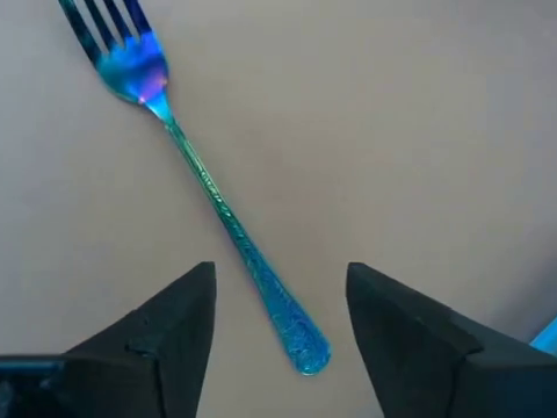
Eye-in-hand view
Measured from the camera, the closer of point (x=105, y=109) and point (x=451, y=332) is point (x=451, y=332).
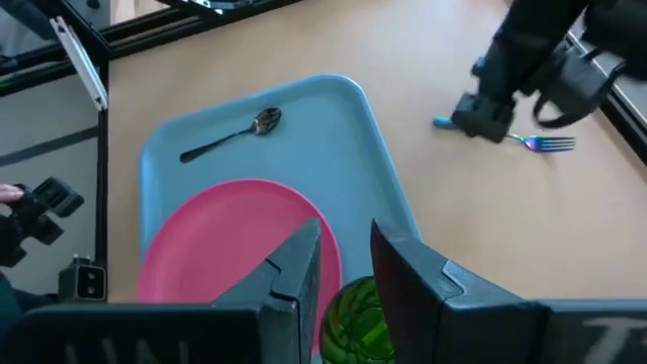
Measured from the camera, the closer of point (x=573, y=260) and point (x=566, y=135) is point (x=573, y=260).
